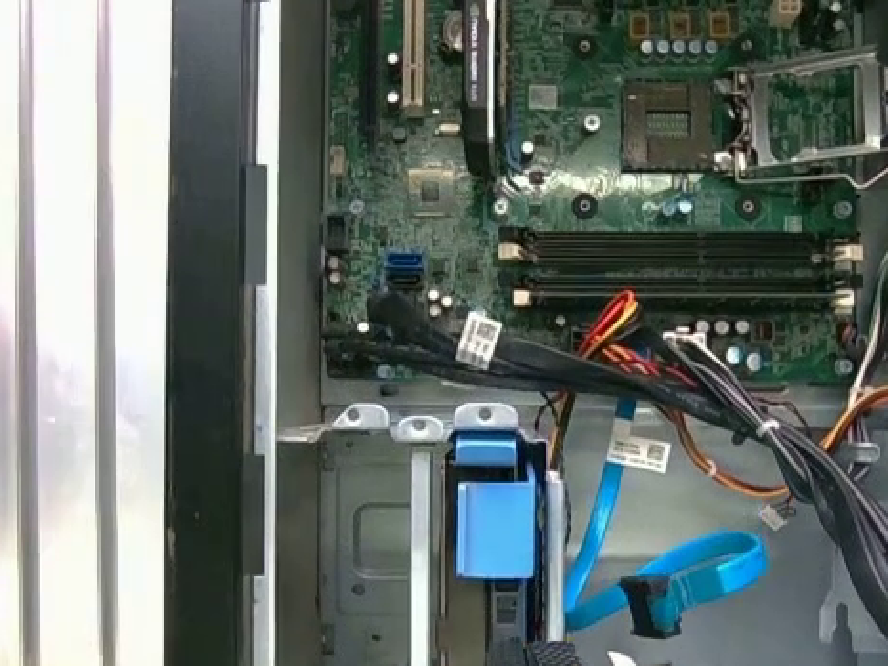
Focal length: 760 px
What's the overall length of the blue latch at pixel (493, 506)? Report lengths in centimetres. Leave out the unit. 4.0
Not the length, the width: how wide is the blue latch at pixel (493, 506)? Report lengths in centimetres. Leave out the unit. 2.1
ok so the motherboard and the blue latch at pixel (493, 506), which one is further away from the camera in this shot motherboard
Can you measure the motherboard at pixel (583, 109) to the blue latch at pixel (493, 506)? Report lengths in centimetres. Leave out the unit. 22.0
